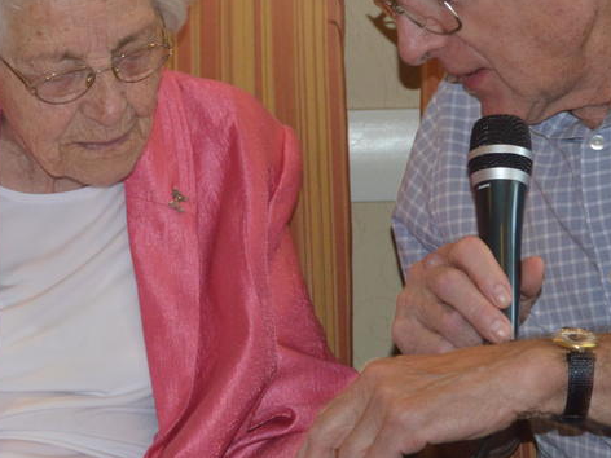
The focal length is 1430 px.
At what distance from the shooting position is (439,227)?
187 centimetres

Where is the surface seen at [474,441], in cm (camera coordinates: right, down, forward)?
(24, 30, 205)

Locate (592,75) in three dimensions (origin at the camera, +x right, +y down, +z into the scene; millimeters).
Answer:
(328, -176, 1658)

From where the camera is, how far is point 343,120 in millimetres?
2146

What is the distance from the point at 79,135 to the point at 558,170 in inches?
23.1

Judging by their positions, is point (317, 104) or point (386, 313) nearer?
point (317, 104)

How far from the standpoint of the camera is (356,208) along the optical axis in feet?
8.42

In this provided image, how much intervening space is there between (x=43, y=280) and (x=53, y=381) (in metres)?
0.14

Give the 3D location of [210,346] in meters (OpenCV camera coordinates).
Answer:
(-0.12, 0.15, 1.85)

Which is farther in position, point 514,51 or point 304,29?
point 304,29

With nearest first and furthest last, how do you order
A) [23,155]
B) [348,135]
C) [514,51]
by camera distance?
[514,51]
[23,155]
[348,135]

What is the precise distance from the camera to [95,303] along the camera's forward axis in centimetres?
187

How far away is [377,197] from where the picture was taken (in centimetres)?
251

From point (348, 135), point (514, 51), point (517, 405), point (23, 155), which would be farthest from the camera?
point (348, 135)

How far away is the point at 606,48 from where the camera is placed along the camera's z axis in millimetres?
1648

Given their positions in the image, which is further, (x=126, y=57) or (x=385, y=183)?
(x=385, y=183)

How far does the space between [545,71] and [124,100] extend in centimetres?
50

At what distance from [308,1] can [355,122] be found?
14.6 inches

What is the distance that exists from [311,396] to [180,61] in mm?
581

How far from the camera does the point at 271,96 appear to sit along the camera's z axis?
6.99 ft

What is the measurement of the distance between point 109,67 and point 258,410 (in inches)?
19.0

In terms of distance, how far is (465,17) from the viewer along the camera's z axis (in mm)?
1604

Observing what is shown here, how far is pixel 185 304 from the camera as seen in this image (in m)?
1.84
